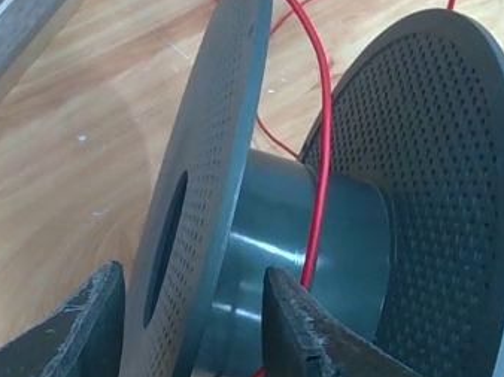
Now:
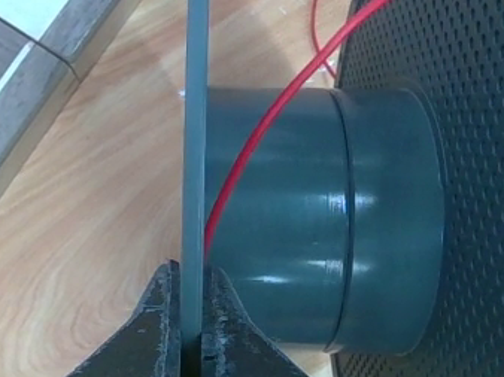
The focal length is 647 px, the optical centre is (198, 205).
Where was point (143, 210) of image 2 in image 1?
[42, 248]
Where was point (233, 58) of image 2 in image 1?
[130, 108]
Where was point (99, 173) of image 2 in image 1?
out of view
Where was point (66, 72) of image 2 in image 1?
out of view
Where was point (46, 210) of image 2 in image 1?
out of view
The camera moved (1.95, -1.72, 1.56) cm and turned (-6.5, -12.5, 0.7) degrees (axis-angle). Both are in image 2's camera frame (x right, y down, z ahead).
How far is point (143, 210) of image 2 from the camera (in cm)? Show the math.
Same point in image 1: (42, 248)
Lens distortion: small
Without the rotation = (42, 248) rotated by (6.5, 12.5, -0.7) degrees = (186, 175)
Parallax in x = 186 - 143 = 43 px
Pixels from centre = 186 - 198 = -12 px
Depth = (focal length · move right - pixels from centre · move ahead) / parallax = (647 · 1.95 - (-12) · 1.56) / 43 = (1261.65 - (-18.72)) / 43 = 1280.37 / 43 = 29.8 cm
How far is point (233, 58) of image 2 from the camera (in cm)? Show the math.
Same point in image 1: (130, 108)
Lens distortion: small
Without the rotation = (130, 108) rotated by (6.5, 12.5, -0.7) degrees = (270, 31)
Parallax in x = 270 - 233 = 37 px
Pixels from centre = 270 - 198 = 72 px
Depth = (focal length · move right - pixels from centre · move ahead) / parallax = (647 · 1.95 - 72 · 1.56) / 37 = (1261.65 - 112.32) / 37 = 1149.33 / 37 = 31.1 cm
